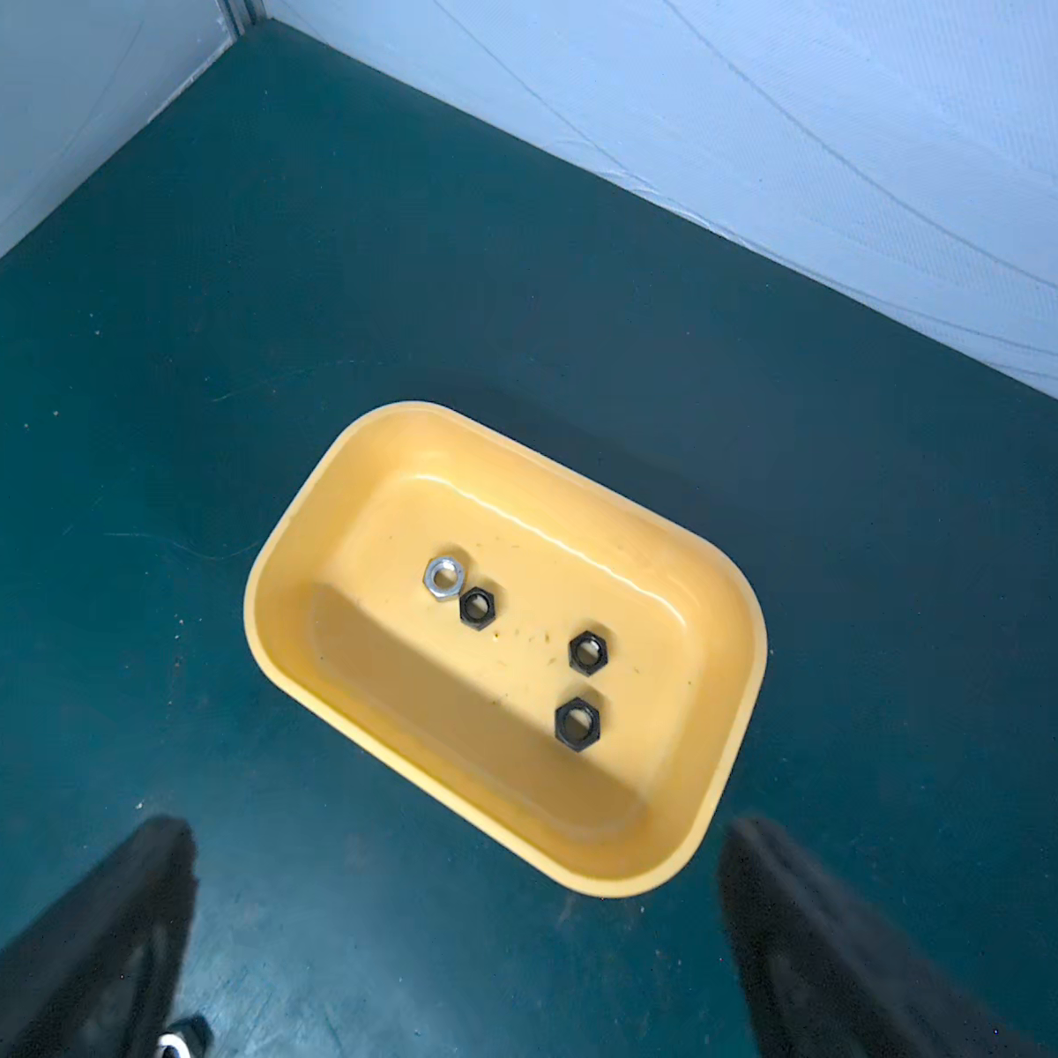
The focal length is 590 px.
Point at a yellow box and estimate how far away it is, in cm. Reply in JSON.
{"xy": [448, 696], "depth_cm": 34.8}
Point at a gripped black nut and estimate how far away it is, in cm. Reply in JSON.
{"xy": [477, 607], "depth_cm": 36.7}
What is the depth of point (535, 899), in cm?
31.1
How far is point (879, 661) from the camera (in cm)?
34.3
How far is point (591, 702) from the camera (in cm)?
34.3
